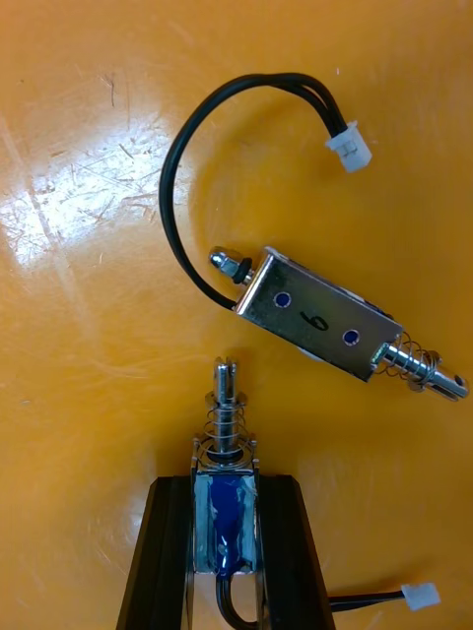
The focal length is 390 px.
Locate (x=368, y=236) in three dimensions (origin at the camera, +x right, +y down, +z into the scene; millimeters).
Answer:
(31, -15, 85)

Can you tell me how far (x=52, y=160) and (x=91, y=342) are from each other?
4.2cm

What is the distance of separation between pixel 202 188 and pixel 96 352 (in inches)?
1.82

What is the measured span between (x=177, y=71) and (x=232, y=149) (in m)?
0.019

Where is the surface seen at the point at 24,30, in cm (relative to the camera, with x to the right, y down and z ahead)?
(-4.1, -5.5, 7.7)

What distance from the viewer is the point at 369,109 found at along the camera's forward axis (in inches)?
3.12

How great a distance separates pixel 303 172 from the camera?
0.270 feet

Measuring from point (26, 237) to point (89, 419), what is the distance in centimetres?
4.7

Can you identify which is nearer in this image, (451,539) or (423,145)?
(423,145)

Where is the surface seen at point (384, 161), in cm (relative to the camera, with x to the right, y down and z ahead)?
(3.3, -3.0, 8.2)

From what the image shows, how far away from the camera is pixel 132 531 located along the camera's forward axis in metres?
0.107

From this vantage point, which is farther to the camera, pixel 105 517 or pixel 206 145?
pixel 105 517

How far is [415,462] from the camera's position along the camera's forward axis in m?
0.099

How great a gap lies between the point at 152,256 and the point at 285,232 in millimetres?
30

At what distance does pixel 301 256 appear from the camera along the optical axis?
0.087 metres

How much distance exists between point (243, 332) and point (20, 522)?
83mm

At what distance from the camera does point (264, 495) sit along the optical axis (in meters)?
0.092

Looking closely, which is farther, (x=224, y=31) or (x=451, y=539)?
(x=451, y=539)

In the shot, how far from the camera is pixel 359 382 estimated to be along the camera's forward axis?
0.094 m

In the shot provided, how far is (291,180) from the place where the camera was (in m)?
0.083

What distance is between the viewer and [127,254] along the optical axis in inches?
3.45
